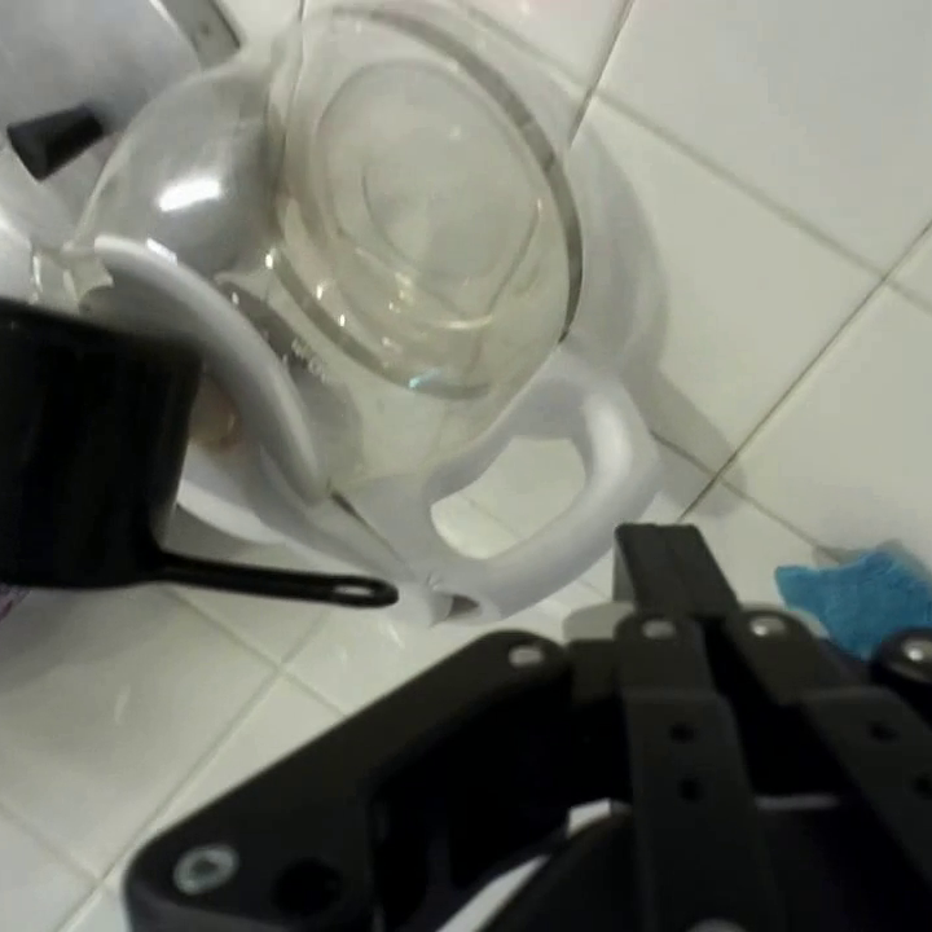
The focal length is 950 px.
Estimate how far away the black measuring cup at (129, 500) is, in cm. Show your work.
True size ≈ 6.1 cm
Edge pixels: (108, 588), (169, 340)
Apparent size = √((169 - 108)² + (588 - 340)²) = 255 px
Depth = focal length · true size / apparent size = 950 · 6.1 / 255 = 22.7 cm
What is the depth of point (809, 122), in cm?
27.4
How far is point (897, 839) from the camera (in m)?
0.083
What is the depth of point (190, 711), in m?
0.406
